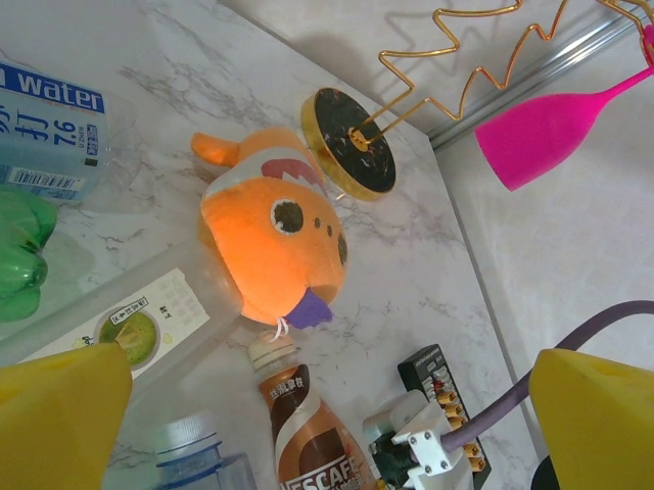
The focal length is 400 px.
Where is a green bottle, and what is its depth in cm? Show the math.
Pixel: (28, 218)
Edges: (28, 193), (28, 315)
Span in the image = 315 − 193 = 122 px
Real span ≈ 5.5 cm
Depth = focal length × real span ÷ span in the image = 400 × 5.5 ÷ 122 = 18.0 cm
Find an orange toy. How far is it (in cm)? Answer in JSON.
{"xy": [269, 216], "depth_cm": 23.7}
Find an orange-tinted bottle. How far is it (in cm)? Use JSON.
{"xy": [319, 456], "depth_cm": 22.9}
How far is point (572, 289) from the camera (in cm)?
59.8
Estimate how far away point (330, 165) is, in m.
0.451
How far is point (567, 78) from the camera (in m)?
0.647
